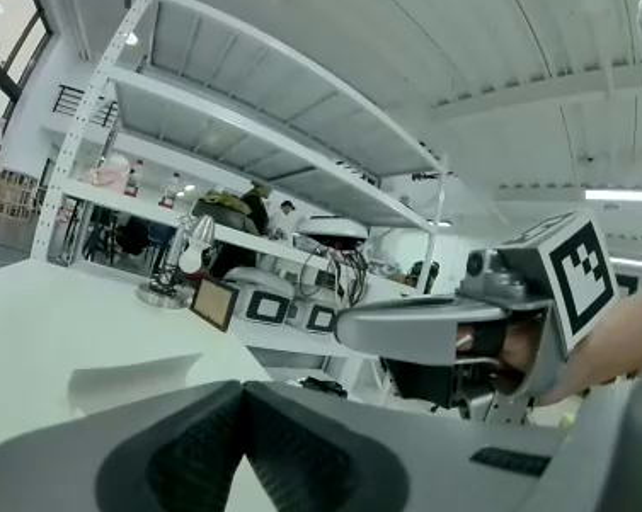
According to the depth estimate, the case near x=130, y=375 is 20.0 centimetres from the camera.
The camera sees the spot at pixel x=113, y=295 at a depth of 49.8 centimetres.
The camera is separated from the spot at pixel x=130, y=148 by 377.8 centimetres.
